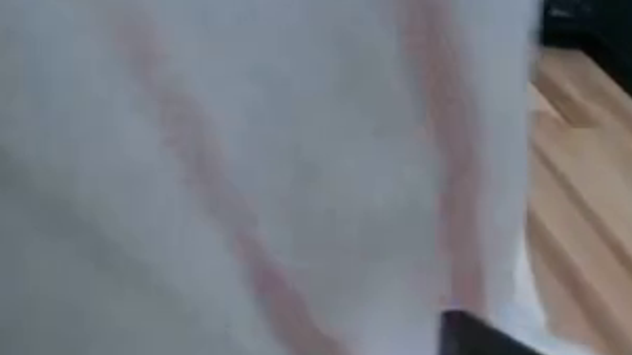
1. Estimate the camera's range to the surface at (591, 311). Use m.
about 0.336 meters
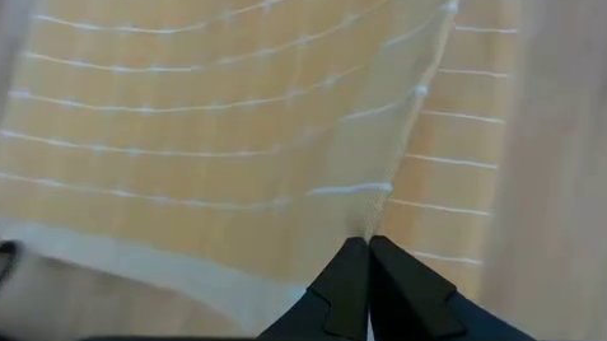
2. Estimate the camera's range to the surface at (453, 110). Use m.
about 0.273 meters
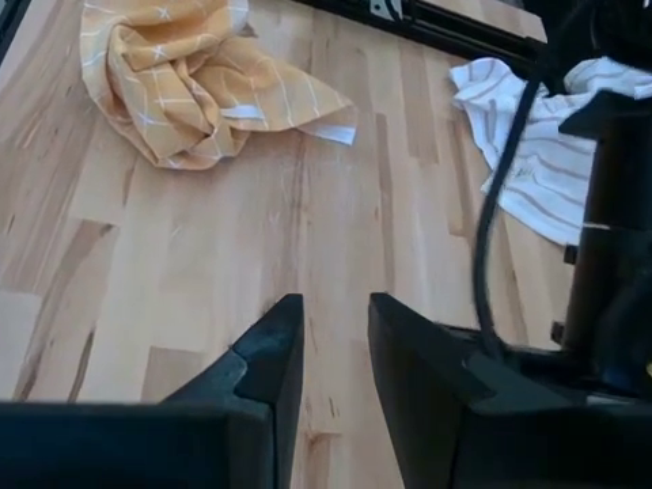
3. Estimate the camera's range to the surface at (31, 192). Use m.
about 0.362 meters
